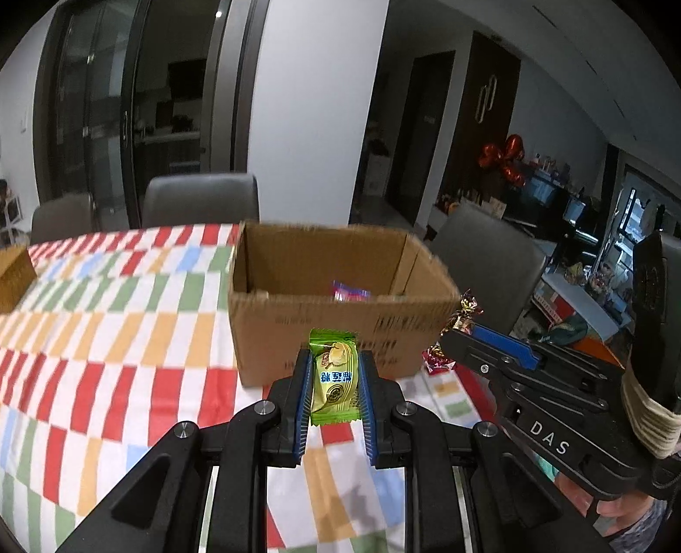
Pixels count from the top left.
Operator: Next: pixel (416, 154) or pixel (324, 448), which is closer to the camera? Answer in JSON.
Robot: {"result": "pixel (324, 448)"}
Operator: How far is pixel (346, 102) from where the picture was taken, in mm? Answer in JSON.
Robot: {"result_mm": 1155}
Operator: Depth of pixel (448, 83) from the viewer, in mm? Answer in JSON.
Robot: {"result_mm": 2010}
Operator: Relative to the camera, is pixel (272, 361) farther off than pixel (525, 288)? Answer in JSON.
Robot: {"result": false}
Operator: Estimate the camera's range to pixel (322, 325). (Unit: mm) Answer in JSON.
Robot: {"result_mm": 240}
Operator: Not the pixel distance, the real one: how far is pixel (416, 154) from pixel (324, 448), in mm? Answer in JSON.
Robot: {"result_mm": 3184}
